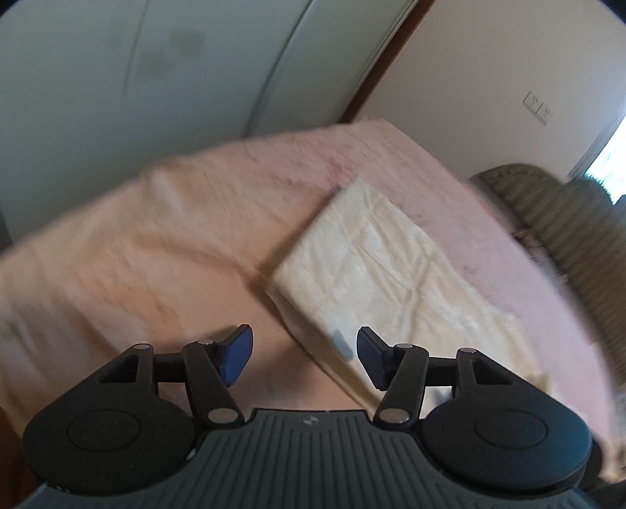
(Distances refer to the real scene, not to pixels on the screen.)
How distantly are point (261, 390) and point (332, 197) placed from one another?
0.710 ft

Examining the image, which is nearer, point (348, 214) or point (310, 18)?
point (348, 214)

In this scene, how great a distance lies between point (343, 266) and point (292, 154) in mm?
165

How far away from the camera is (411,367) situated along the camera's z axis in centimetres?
8.5

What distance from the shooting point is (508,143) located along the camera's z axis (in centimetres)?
114.4

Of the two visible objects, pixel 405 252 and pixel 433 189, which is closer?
pixel 405 252

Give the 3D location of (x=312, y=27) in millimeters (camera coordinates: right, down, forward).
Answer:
(-1, -704, 655)

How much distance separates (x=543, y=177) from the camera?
109.3 centimetres

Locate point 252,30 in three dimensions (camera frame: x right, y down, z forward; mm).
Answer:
(-141, -540, 503)

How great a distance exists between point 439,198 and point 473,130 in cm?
104.8

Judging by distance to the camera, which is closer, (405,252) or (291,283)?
(291,283)

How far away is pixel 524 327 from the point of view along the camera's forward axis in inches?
16.91

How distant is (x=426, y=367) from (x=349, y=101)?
1.62 m

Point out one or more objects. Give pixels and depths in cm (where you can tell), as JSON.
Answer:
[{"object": "bed", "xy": [157, 243], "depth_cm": 17.6}, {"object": "bright window", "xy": [610, 161]}, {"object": "wall switch", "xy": [535, 105], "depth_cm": 97.7}]

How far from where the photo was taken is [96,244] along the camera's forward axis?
0.506 feet

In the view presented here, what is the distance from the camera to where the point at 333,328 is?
19.0cm

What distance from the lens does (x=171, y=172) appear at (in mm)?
227

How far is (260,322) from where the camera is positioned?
0.610ft
